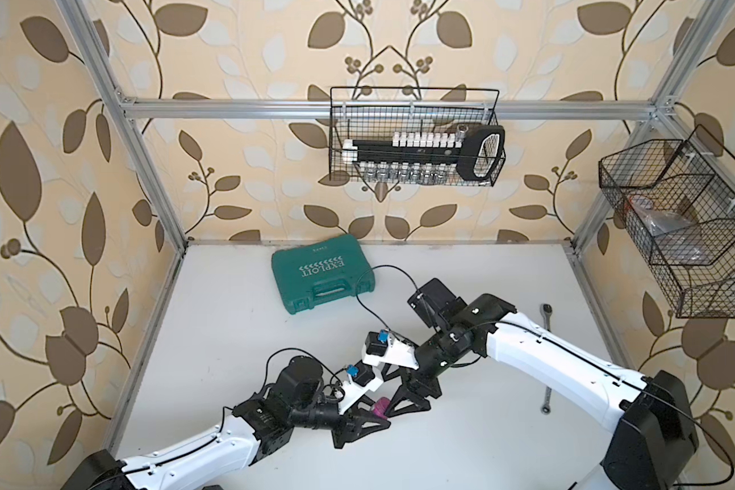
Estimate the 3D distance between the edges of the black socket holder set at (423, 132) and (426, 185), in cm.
11.5
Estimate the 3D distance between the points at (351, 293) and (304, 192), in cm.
30.2
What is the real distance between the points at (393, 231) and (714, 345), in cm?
77.4
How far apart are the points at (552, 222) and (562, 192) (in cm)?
10.9
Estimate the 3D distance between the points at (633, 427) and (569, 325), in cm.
66.4
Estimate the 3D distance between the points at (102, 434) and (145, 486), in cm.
58.5
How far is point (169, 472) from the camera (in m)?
0.478
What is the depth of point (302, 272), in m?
1.095
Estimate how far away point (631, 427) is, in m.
0.424
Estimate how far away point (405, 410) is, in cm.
70.1
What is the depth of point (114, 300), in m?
0.963
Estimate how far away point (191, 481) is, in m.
0.497
